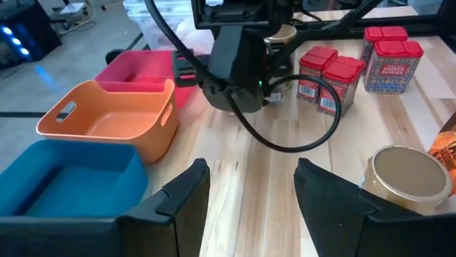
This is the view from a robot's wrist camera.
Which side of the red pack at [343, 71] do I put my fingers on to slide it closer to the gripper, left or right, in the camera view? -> Right.
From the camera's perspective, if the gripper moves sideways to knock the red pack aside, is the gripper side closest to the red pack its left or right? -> Right.
